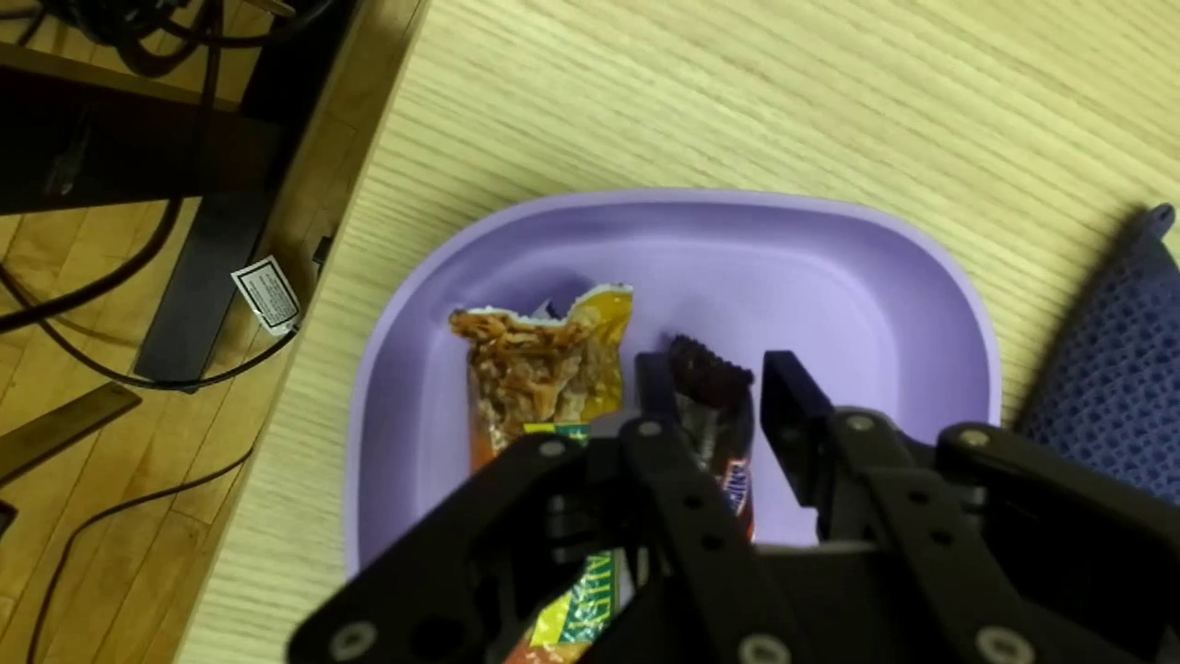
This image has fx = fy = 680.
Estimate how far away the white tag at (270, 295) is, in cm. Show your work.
Real size ≈ 5.3 cm
Edge pixels: (250, 308), (290, 285)
Size in pixels = √((290 - 250)² + (308 - 285)²) = 46 px
Distance from the camera = focal length · real size / size in pixels = 680 · 5.3 / 46 = 78.3 cm
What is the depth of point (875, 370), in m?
0.22
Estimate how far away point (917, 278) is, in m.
0.19
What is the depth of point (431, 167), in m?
0.18
